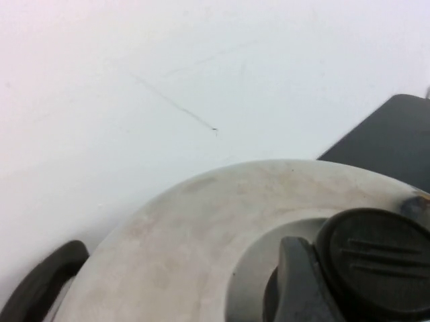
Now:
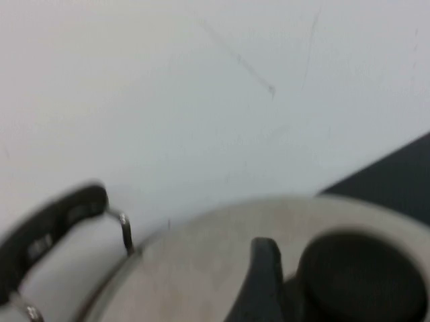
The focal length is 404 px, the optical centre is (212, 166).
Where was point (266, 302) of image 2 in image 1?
on the gripper
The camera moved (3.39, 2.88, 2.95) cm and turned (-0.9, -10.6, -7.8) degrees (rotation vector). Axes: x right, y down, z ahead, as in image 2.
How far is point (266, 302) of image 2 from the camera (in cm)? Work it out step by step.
Match in image 1: it moves with the camera, so can't triangulate
Estimated depth: about 7.8 cm
